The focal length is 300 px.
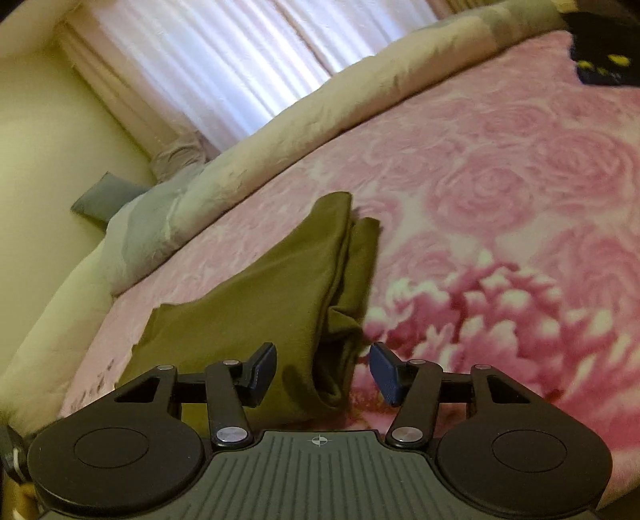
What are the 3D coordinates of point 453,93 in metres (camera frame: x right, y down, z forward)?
(0.259, -0.359, 0.460)

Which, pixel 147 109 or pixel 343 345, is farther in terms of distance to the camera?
pixel 147 109

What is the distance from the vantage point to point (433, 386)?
0.257ft

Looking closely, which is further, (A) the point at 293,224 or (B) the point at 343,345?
(A) the point at 293,224

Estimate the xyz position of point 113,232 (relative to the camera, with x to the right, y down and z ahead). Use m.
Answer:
(-0.931, -0.201, 1.100)

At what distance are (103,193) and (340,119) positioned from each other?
4.936 ft

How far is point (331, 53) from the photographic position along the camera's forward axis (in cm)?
141.8

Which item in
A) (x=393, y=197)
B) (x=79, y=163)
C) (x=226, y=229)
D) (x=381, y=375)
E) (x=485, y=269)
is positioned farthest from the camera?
(x=79, y=163)

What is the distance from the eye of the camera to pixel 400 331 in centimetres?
18.7

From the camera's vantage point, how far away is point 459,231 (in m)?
0.213

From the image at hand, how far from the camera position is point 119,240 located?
1042 mm

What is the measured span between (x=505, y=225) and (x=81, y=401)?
37.65 inches

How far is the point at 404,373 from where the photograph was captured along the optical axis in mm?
94

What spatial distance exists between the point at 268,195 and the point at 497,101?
0.515 metres

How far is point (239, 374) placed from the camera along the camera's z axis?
0.314ft

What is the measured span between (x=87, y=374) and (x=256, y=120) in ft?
5.595

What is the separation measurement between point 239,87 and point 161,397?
2.001m

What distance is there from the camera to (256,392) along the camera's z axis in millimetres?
95

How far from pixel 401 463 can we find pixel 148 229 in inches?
44.18

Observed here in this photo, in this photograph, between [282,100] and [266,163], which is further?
[282,100]

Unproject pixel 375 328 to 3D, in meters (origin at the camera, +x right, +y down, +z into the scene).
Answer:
(0.037, 0.035, 0.201)

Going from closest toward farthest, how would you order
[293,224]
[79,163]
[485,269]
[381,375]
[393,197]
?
1. [381,375]
2. [485,269]
3. [393,197]
4. [293,224]
5. [79,163]

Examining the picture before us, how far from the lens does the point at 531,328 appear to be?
0.421 ft
